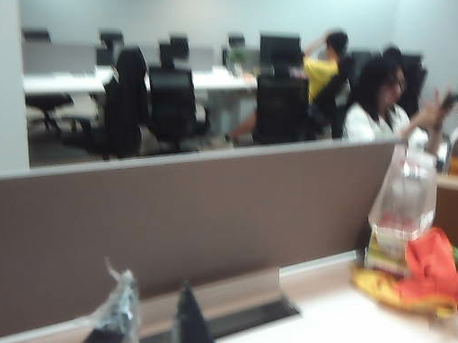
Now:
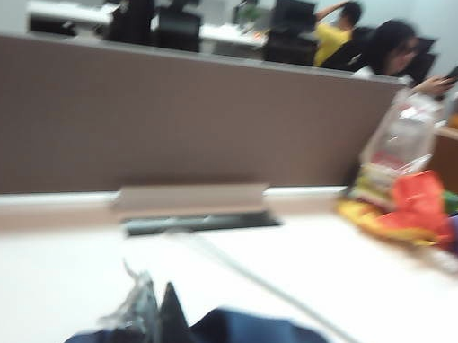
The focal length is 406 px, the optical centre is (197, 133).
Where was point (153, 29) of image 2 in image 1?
[145, 90]
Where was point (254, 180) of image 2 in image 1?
[266, 265]
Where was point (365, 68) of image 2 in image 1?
[357, 105]
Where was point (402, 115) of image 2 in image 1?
[403, 171]
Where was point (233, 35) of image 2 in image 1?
[225, 81]
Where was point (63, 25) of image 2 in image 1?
[58, 98]
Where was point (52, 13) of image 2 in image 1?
[47, 89]
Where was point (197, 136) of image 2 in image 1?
[200, 234]
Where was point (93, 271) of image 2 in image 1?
out of view
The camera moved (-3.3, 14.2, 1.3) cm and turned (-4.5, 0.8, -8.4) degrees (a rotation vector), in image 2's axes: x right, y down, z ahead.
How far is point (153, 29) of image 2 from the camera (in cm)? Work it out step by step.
Same point in image 1: (145, 90)
Lens distortion: small
With the camera's turn undone = (145, 90) rotated by (4.5, -0.8, 8.4) degrees = (148, 50)
Disparity in y = 50 − 29 = 21 px
Pixels from centre = 50 − 133 = -83 px
Depth = (focal length × move down − pixels from centre × move ahead) / disparity = (406 × 14.2 − (-83) × 1.3) / 21 = (5765.2 − (-107.9)) / 21 = 5873.1 / 21 = 279.7 cm
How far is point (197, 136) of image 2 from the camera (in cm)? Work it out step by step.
Same point in image 1: (200, 234)
Lens distortion: small
With the camera's turn undone = (200, 234) rotated by (4.5, -0.8, 8.4) degrees = (182, 200)
Disparity in y = 200 − 136 = 64 px
Pixels from centre = 200 − 133 = 67 px
Depth = (focal length × move down − pixels from centre × move ahead) / disparity = (406 × 14.2 − 67 × 1.3) / 64 = (5765.2 − 87.1) / 64 = 5678.1 / 64 = 88.7 cm
